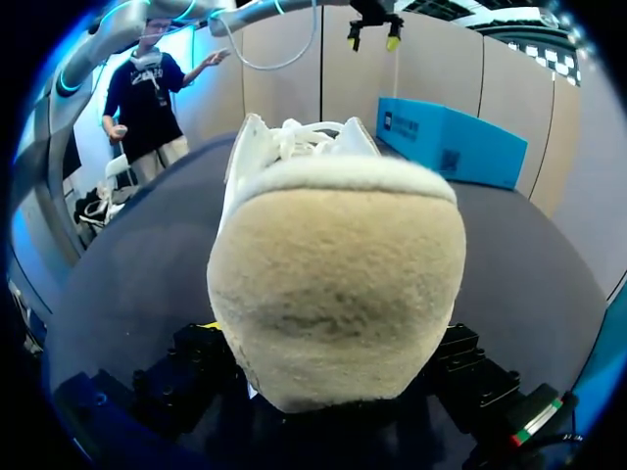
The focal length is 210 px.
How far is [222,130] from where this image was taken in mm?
1617

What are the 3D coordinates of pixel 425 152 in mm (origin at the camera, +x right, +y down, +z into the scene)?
(192, -173, 343)

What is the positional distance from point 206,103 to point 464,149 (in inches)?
84.91

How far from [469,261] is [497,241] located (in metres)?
0.083

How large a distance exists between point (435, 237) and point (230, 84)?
84.15 inches

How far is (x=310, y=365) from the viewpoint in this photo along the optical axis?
0.049 metres

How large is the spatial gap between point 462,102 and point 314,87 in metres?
1.304

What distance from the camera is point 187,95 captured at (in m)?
1.307

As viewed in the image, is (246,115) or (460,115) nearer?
(460,115)

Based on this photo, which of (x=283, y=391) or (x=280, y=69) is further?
(x=280, y=69)

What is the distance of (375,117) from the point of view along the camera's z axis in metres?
1.465

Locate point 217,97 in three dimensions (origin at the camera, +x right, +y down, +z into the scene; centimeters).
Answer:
(-104.6, -136.3, 139.6)

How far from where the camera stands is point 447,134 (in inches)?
11.17

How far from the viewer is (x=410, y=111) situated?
14.23 inches

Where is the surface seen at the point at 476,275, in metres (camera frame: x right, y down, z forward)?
(0.147, 0.034, 0.162)

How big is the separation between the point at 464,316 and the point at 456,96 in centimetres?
199.7

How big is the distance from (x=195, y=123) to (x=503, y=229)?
2363 millimetres

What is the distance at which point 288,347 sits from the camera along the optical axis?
0.049 meters

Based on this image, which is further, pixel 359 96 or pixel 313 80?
pixel 359 96

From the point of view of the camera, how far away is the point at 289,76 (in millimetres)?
1232

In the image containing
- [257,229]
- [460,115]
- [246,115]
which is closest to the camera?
[257,229]

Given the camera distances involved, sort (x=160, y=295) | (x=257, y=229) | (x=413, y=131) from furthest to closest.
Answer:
(x=413, y=131)
(x=160, y=295)
(x=257, y=229)

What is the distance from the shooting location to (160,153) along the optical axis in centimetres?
74.2
